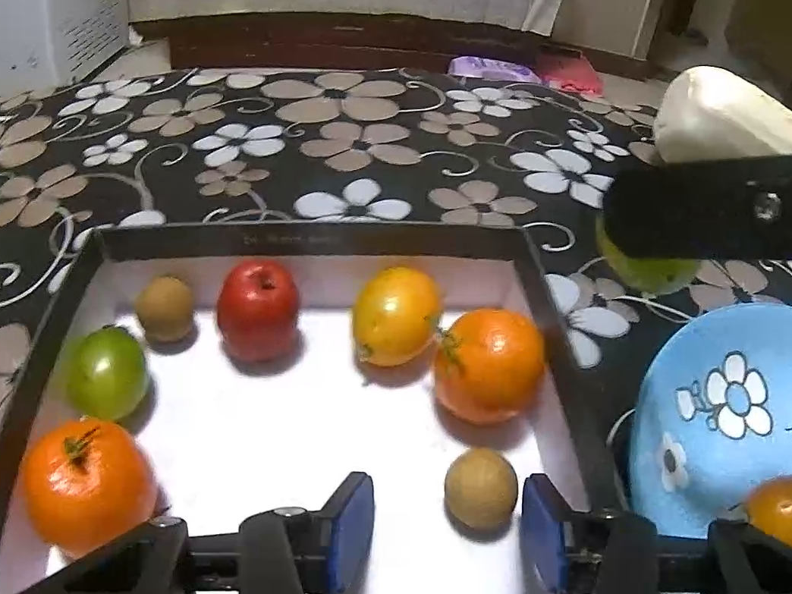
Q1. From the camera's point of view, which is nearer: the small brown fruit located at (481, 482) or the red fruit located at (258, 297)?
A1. small brown fruit

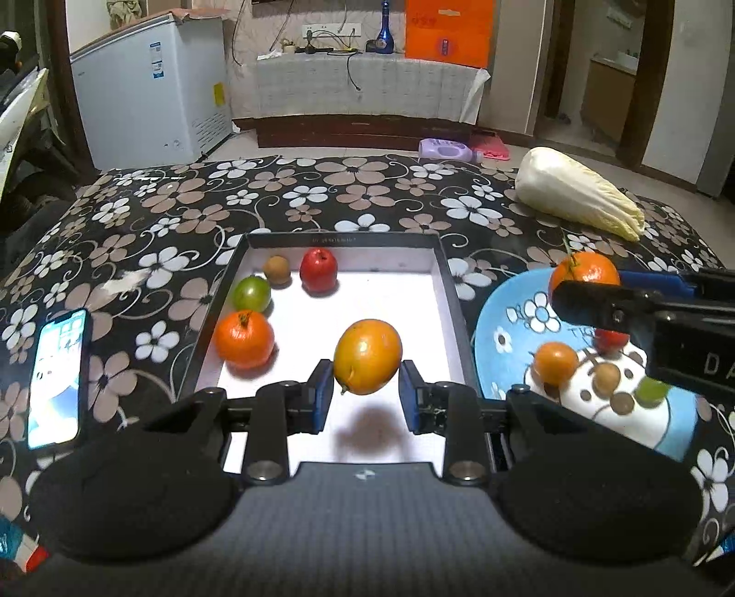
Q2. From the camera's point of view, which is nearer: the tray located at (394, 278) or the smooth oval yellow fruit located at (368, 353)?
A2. smooth oval yellow fruit

